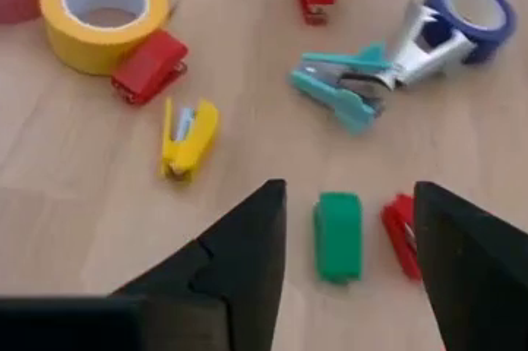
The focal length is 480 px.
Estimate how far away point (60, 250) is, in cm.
19.1
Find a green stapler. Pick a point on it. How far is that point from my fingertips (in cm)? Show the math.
Where the fingertips would meet: at (355, 202), depth ≈ 10.9 cm
Green stapler: at (340, 234), depth ≈ 20.7 cm
Ahead = object depth - fingertip depth = 20.7 - 10.9 = 9.8 cm
Right of the fingertips ≈ 0.3 cm
Down from the fingertips ≈ 3.1 cm
Total distance = sqrt(ahead^2 + right^2 + down^2) = sqrt(9.8^2 + 0.3^2 + 3.1^2) = 10.3 cm
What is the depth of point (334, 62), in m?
0.270
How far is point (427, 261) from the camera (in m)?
0.096
